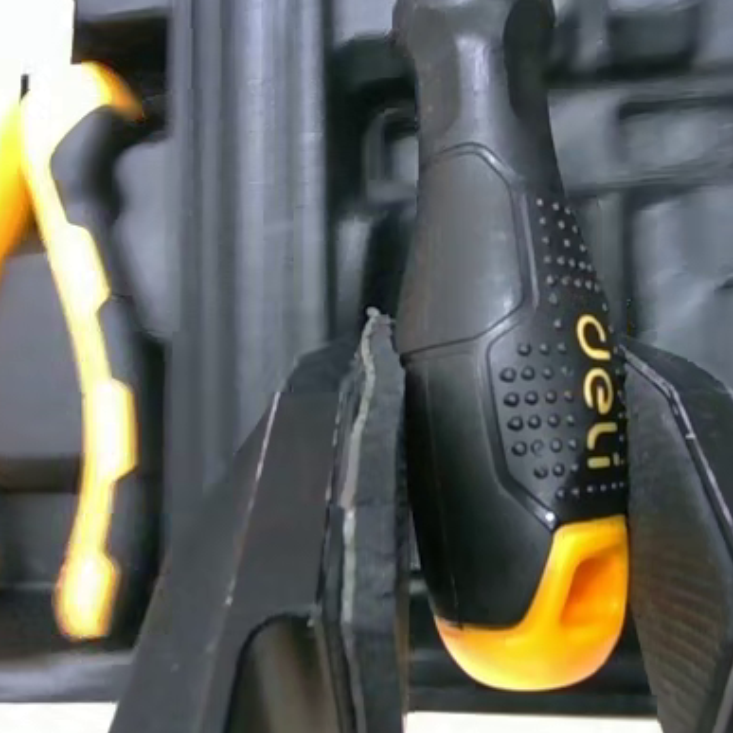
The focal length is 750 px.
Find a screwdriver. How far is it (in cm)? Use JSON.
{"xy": [516, 415], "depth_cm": 8.0}
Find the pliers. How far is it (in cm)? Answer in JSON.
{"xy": [23, 141], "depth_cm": 13.0}
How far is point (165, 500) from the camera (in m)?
0.12
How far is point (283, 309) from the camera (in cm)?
12.0
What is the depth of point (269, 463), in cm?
6.5
